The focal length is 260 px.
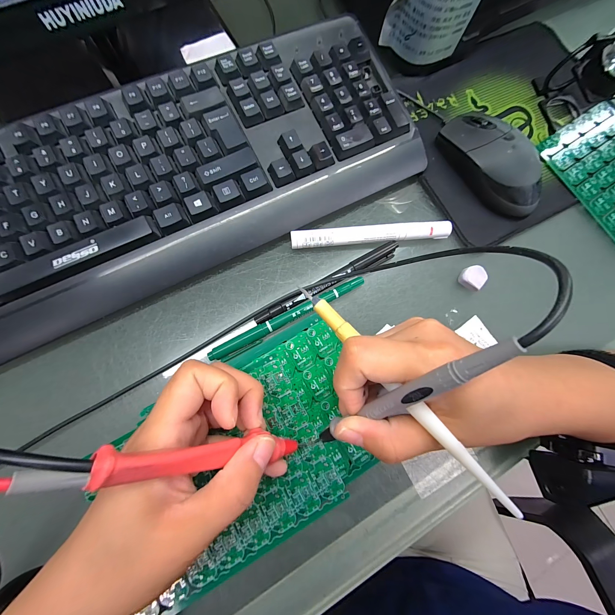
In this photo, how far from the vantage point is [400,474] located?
201 mm

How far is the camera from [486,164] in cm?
22.9

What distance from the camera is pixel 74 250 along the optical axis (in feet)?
0.617

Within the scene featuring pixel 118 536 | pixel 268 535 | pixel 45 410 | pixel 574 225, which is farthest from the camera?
pixel 574 225

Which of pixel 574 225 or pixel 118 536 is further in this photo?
pixel 574 225

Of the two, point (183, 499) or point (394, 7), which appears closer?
point (183, 499)

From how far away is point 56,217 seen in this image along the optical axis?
0.190 metres

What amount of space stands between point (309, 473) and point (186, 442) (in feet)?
0.314

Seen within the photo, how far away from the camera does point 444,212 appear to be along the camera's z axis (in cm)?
24.6

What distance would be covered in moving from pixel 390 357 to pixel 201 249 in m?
0.168

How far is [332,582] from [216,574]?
84 millimetres

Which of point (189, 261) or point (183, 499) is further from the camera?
point (189, 261)

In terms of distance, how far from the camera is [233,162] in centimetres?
20.8

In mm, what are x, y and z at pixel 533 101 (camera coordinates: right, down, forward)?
(247, -225, 282)

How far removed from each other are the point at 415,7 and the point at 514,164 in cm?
16.4

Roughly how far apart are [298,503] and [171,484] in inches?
3.85

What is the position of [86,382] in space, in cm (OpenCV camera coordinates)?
(-17.1, 5.8, 19.9)

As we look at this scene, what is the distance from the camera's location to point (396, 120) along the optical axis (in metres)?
0.229

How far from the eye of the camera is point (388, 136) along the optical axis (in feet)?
0.754

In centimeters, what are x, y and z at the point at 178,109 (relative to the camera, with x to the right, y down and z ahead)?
(-10.3, -15.8, 20.6)

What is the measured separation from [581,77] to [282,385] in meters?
0.393

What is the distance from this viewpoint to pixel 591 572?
1.093 ft

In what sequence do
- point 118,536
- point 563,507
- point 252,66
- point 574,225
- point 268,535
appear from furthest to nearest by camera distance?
1. point 563,507
2. point 574,225
3. point 252,66
4. point 268,535
5. point 118,536
